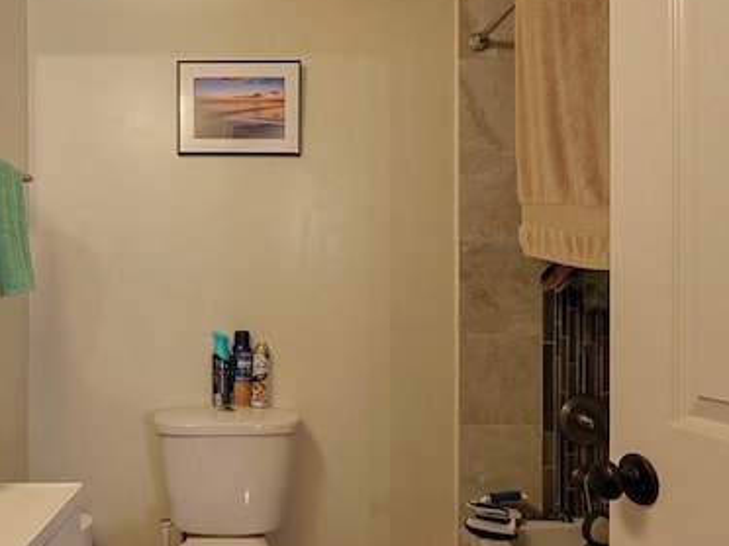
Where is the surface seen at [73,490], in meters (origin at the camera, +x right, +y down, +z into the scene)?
(-0.46, 0.34, 0.74)

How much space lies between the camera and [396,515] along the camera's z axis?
67.4 inches

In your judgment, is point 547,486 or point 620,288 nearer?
point 620,288

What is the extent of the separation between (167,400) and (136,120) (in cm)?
91

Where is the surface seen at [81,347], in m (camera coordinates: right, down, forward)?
(-0.92, 0.24, 1.54)

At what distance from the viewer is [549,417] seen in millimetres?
1784

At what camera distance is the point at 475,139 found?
179 cm

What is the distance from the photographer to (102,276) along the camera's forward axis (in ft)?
5.14

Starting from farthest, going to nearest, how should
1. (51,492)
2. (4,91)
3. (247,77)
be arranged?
(247,77)
(4,91)
(51,492)

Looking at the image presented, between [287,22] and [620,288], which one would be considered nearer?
[620,288]

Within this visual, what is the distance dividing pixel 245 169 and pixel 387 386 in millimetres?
839

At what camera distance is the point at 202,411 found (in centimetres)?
154

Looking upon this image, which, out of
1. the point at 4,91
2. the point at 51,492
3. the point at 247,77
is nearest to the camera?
the point at 51,492

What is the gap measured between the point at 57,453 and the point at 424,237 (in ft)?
4.52

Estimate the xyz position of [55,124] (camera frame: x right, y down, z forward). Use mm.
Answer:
(-995, -482, 1550)

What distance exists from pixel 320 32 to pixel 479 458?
4.78 ft

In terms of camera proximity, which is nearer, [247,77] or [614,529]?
[614,529]

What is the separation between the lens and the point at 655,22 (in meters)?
0.77

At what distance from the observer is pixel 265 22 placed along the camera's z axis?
169 centimetres

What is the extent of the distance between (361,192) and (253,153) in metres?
0.37

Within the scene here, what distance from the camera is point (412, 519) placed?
1.72 metres

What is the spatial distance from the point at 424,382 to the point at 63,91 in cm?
150

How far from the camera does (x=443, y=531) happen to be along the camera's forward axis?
68.4 inches
